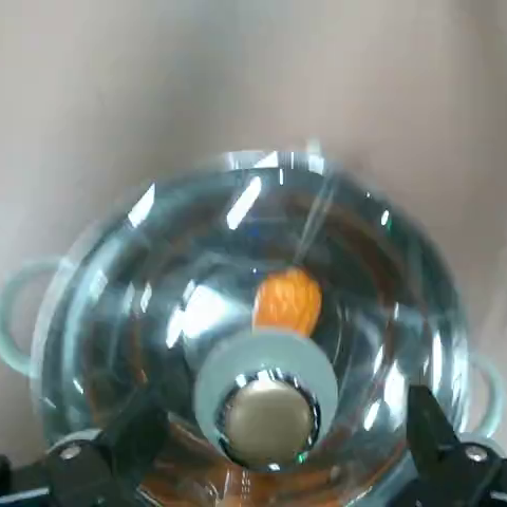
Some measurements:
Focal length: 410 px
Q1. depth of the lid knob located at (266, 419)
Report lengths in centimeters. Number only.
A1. 17.0

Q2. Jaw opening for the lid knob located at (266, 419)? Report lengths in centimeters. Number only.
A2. 4.3

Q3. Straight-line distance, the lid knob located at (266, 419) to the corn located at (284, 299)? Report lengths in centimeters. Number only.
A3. 11.2

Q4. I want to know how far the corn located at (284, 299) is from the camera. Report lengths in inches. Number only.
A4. 10.8

